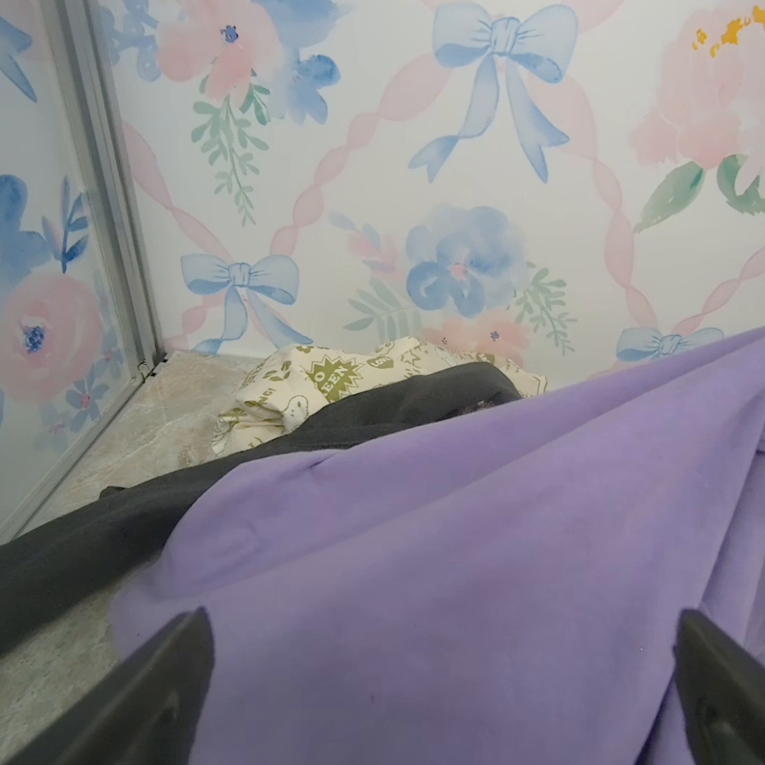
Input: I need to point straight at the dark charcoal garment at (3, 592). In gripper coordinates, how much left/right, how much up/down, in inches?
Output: 10.5 in to the left, 6.4 in down
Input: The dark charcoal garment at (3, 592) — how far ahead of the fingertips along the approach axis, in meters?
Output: 0.145 m
